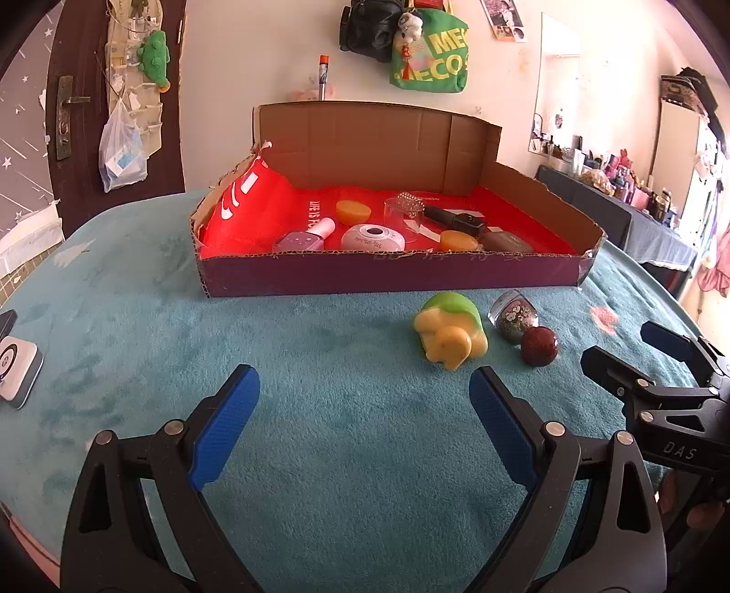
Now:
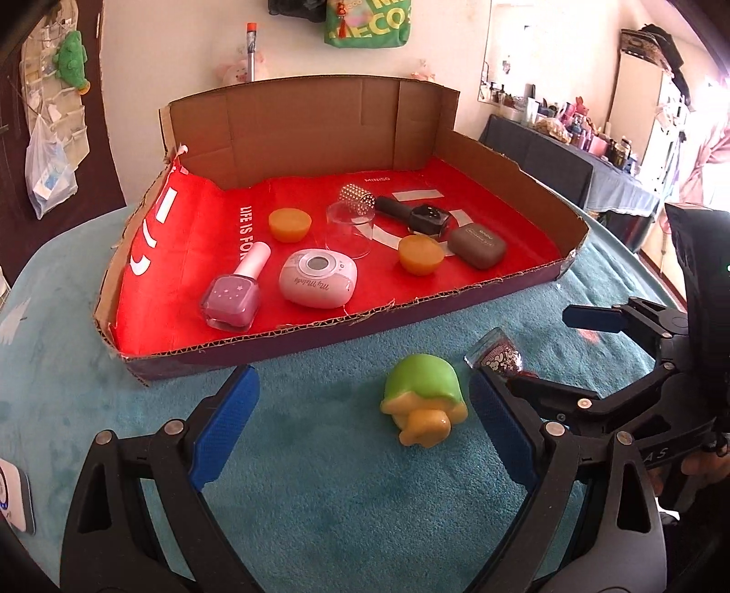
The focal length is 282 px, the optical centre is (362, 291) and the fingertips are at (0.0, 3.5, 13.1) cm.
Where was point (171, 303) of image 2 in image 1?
[246, 244]
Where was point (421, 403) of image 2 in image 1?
[447, 319]
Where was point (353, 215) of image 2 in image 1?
[405, 217]
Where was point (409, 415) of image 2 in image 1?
[436, 332]
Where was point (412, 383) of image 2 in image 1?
[440, 303]
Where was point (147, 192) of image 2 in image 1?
[237, 165]
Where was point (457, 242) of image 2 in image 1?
[490, 241]
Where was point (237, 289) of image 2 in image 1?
[306, 239]
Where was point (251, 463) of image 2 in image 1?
[288, 361]
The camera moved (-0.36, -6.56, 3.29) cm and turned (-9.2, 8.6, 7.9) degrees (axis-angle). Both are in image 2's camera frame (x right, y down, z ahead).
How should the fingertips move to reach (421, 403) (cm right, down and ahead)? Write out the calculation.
In image 1: (447, 319)
Lens distortion: small
Without the rotation = (447, 319) rotated by (9.2, -8.6, -7.9) degrees = (402, 265)
Parallax in y = 265 − 403 = -138 px
Pixels from centre = 265 − 291 = -26 px
Depth = (focal length × move down − pixels from centre × move ahead) ÷ parallax = (282 × (-6.56) − (-26) × 3.29) ÷ (-138) = (-1849.92 − (-85.54)) ÷ (-138) = -1764.38 ÷ (-138) = 12.8 cm
Right of the camera ≈ 2.9 cm
Down from the camera ≈ 5.5 cm
Offset = (right, down, depth) − fingertips = (2.9, 5.5, 12.8) − (0.0, 3.5, 13.1) = (2.9, 2.0, -0.3) cm
Between the fingers? no
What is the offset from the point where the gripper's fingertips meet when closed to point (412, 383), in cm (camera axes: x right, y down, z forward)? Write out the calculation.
In image 1: (440, 303)
Lens distortion: small
Without the rotation = (440, 303) rotated by (9.2, -8.6, -7.9) degrees = (394, 250)
Parallax in y = 250 − 383 = -133 px
Pixels from centre = 250 − 291 = -41 px
Depth = (focal length × move down − pixels from centre × move ahead) ÷ parallax = (282 × (-6.56) − (-41) × 3.29) ÷ (-133) = (-1849.92 − (-134.89)) ÷ (-133) = -1715.03 ÷ (-133) = 12.9 cm
Right of the camera ≈ 2.4 cm
Down from the camera ≈ 4.5 cm
Offset = (right, down, depth) − fingertips = (2.4, 4.5, 12.9) − (0.0, 3.5, 13.1) = (2.4, 1.0, -0.2) cm
Between the fingers? maybe
